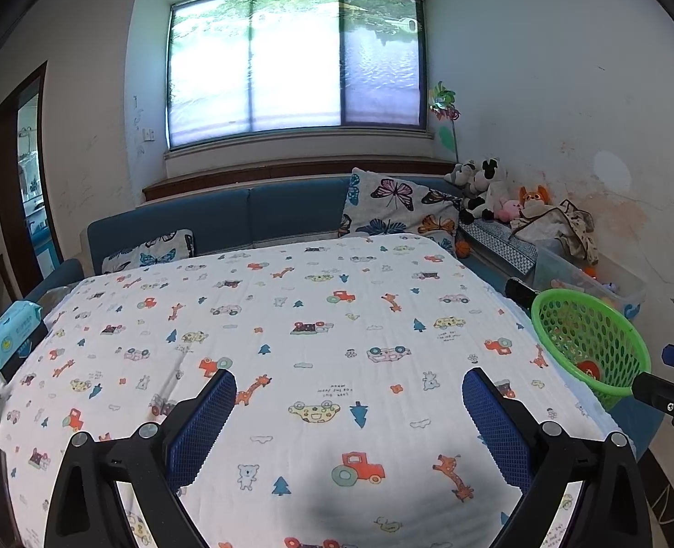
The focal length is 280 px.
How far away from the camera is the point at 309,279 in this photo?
20.20 inches

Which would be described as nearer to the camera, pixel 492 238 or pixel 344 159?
pixel 492 238

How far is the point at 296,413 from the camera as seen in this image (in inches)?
10.14

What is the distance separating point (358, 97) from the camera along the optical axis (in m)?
1.879

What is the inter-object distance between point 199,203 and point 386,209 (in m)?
0.929

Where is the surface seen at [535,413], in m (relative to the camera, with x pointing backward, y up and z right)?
(-0.221, -0.148, 0.215)

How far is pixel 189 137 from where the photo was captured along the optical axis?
5.850ft

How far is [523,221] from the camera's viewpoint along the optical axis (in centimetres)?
105.1

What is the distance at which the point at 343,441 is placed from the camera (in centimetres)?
22.7

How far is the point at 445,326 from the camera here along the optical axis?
14.75 inches

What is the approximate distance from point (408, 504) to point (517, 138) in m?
1.582

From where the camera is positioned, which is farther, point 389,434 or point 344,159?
point 344,159

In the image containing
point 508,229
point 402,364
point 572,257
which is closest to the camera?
point 402,364

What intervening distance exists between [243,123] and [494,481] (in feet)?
7.499

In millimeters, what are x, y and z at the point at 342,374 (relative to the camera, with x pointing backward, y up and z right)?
(-305, -113, 6)

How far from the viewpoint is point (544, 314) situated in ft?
1.401

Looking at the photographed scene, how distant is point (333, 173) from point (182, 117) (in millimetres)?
1332

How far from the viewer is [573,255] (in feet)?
2.793

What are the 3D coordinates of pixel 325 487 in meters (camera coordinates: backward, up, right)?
(-0.185, -0.176, -0.011)

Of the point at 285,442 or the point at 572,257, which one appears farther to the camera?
the point at 572,257

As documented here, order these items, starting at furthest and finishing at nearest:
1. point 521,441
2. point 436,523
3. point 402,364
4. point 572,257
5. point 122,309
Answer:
point 572,257, point 122,309, point 402,364, point 436,523, point 521,441

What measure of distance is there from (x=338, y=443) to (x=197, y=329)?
277mm

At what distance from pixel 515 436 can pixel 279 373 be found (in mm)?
284
